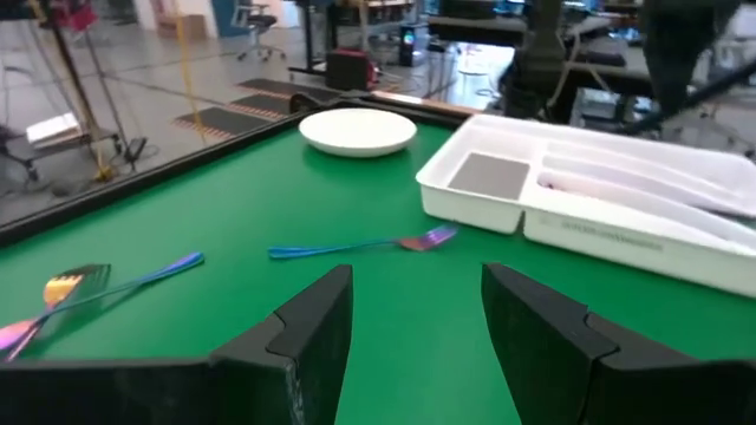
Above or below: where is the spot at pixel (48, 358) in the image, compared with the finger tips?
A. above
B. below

B. below

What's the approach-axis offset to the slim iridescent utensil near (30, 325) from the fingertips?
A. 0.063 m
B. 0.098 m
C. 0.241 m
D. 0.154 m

D. 0.154 m

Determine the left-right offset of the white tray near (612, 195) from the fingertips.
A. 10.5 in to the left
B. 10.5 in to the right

B. 10.5 in to the right

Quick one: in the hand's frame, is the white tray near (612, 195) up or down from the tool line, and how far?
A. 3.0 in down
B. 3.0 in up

A. 3.0 in down

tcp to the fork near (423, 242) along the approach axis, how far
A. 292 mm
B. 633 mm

A. 292 mm

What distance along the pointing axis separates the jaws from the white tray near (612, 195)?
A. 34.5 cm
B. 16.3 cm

A. 34.5 cm

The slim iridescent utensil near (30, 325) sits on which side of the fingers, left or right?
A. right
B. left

B. left

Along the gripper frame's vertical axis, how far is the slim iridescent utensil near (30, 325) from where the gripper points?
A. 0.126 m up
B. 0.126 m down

B. 0.126 m down

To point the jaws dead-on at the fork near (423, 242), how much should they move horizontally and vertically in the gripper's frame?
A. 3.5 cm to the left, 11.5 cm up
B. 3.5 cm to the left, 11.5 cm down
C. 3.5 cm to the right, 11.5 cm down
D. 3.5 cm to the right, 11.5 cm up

C. 3.5 cm to the right, 11.5 cm down

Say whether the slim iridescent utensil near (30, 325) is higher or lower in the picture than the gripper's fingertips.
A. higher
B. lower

B. lower

